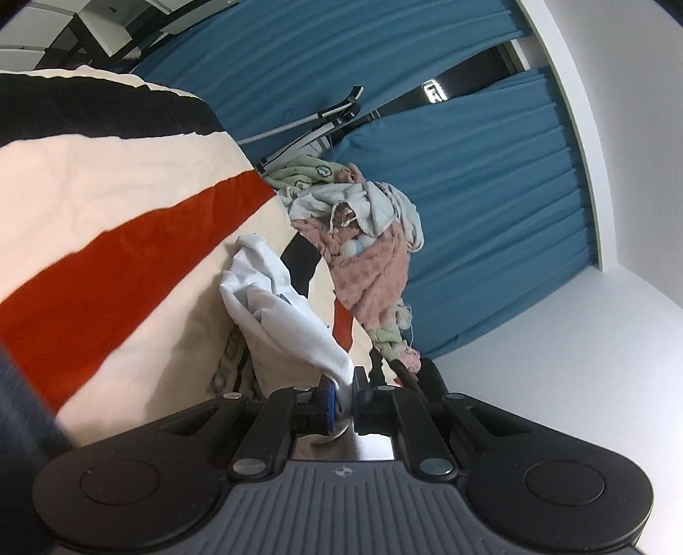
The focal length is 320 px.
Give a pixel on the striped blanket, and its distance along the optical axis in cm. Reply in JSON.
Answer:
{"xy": [106, 273], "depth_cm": 21.8}

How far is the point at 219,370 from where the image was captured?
310mm

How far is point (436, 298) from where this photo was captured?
218.0 cm

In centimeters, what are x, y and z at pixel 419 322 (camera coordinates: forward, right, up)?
(227.5, 54.1, -16.5)

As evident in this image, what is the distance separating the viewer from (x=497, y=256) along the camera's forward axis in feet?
6.746

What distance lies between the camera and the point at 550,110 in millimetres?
1523

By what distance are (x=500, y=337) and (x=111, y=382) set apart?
248.7 centimetres

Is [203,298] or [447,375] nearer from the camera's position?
[203,298]

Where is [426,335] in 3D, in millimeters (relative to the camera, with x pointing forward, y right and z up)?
(2341, 615, -268)

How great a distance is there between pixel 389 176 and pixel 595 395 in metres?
1.827

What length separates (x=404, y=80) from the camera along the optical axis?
1449 millimetres

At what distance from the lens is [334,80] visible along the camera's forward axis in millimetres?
1420

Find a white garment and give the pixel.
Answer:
(281,316)

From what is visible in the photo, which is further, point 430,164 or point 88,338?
point 430,164

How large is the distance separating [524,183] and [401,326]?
129.1cm

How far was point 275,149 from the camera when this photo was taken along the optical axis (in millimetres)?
1435

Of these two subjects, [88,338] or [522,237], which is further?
[522,237]

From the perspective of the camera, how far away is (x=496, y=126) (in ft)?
5.232

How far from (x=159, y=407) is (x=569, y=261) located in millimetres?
2773
